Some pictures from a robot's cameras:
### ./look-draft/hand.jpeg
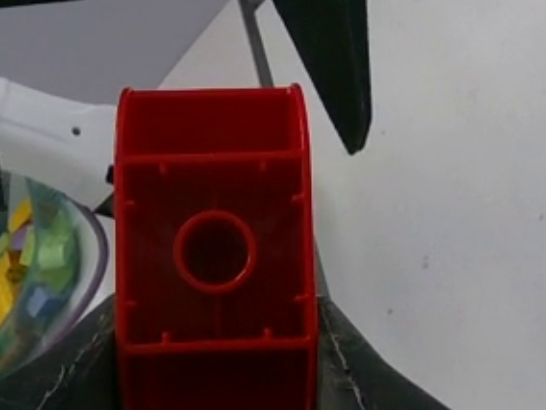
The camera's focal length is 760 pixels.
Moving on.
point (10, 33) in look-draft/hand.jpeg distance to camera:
824mm.
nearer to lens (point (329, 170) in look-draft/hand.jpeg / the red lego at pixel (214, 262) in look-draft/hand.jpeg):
The red lego at pixel (214, 262) in look-draft/hand.jpeg.
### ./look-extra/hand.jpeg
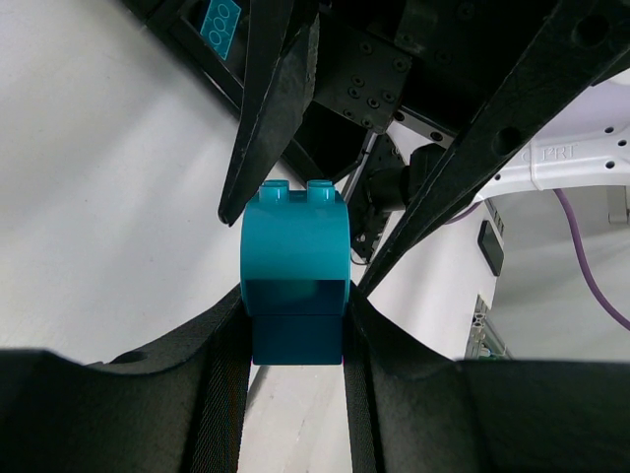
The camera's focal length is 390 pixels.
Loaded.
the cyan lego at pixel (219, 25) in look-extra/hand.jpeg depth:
362mm.
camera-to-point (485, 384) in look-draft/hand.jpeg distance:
427mm.
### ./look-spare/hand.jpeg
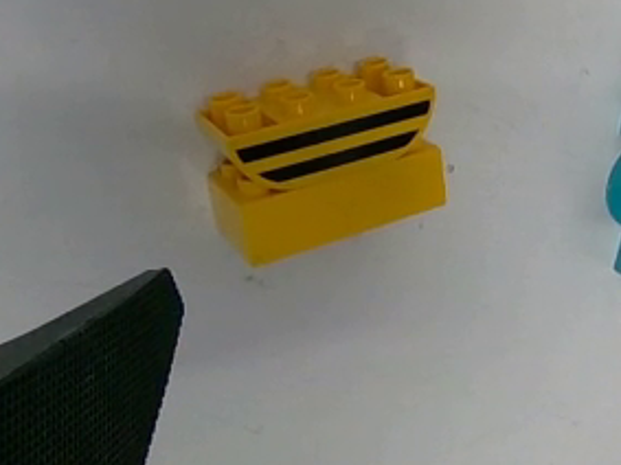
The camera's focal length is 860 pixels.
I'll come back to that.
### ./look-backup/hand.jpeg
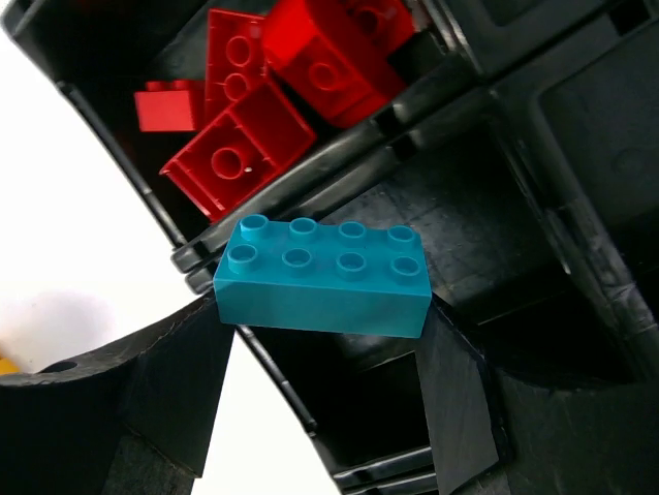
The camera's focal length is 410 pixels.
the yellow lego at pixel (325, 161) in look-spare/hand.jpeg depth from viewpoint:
237mm.
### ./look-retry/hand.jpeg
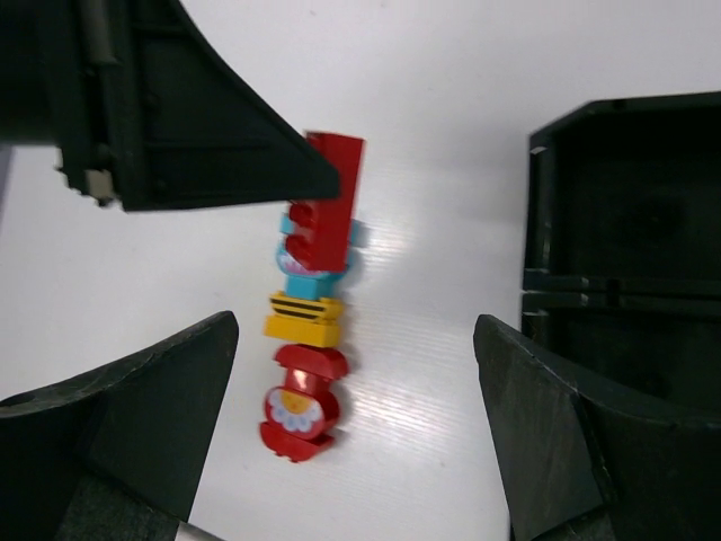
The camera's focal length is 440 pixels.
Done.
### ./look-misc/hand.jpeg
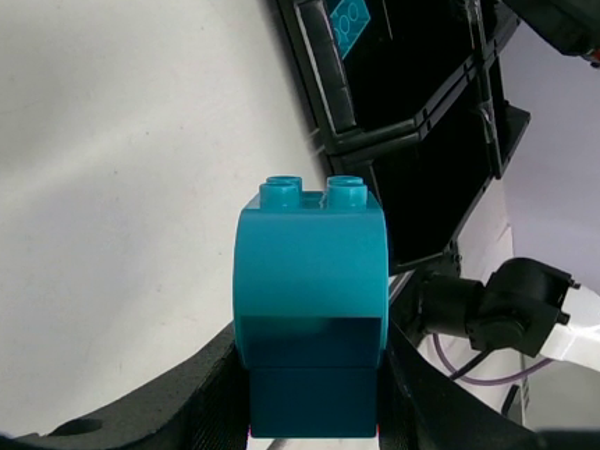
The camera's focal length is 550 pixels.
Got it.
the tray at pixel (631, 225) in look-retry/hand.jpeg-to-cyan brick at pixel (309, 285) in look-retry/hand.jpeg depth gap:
69mm.
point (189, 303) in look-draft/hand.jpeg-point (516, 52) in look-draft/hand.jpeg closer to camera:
Point (189, 303) in look-draft/hand.jpeg.
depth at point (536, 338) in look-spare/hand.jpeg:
339mm.
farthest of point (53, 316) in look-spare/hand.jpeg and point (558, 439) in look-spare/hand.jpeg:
Point (558, 439) in look-spare/hand.jpeg.
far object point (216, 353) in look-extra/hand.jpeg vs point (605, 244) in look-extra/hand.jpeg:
Point (605, 244) in look-extra/hand.jpeg.
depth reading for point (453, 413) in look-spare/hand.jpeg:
335mm.
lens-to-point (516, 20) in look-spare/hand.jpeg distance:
281mm.
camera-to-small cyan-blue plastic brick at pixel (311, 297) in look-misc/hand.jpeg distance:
107mm.
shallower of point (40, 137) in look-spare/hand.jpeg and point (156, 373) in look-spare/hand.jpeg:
Point (156, 373) in look-spare/hand.jpeg.
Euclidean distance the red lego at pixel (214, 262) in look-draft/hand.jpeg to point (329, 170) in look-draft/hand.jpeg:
488mm.
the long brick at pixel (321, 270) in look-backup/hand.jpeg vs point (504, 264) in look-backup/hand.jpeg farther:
Point (504, 264) in look-backup/hand.jpeg.
